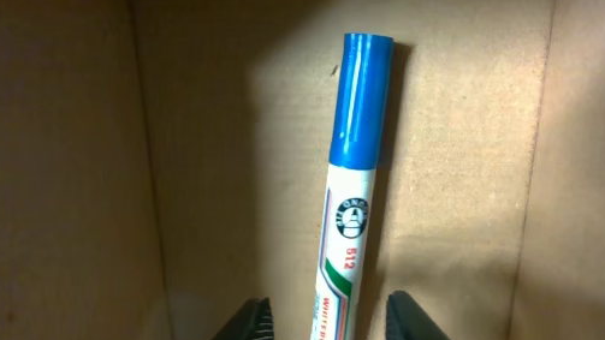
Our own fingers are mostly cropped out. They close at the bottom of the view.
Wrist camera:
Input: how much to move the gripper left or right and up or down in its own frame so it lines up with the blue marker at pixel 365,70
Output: 10 millimeters right and 55 millimeters up.
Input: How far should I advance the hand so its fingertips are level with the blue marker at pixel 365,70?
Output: 39 millimeters.
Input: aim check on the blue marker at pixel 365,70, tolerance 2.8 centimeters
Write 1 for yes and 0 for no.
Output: 0
